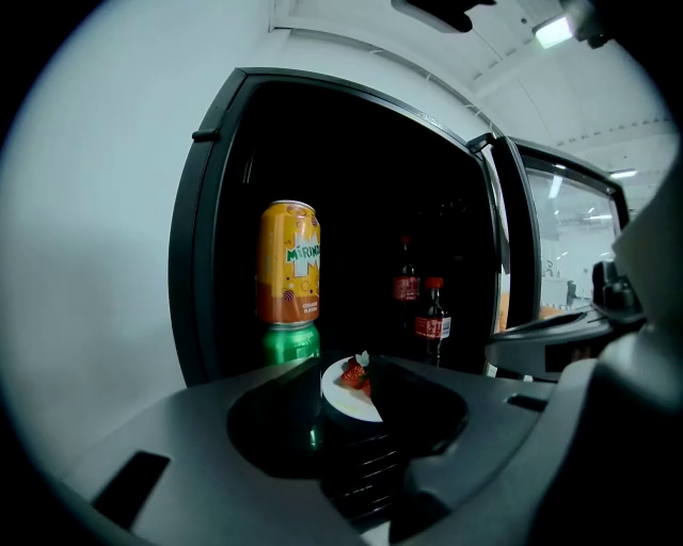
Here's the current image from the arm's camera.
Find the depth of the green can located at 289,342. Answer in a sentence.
From the look of it, the green can located at 289,342 is 11.6 cm from the camera.

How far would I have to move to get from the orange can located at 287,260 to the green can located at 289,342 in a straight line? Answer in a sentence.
As the crow flies, the orange can located at 287,260 to the green can located at 289,342 is 6.4 cm.

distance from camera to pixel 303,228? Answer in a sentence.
Along the camera's viewing axis, pixel 303,228 is 12.7 cm out.

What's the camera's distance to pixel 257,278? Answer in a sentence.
The distance from the camera to pixel 257,278 is 13.3 cm.

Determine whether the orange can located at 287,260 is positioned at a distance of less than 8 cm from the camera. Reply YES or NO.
NO

